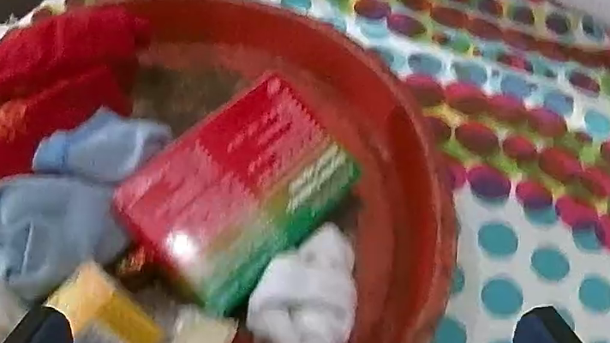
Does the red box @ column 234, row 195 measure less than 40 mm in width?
no
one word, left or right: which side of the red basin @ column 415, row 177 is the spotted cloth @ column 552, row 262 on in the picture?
right
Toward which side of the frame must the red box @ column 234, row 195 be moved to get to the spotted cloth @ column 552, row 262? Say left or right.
right
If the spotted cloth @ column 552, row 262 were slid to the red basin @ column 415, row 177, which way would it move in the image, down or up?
up
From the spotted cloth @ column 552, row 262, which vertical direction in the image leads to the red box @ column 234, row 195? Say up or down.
up
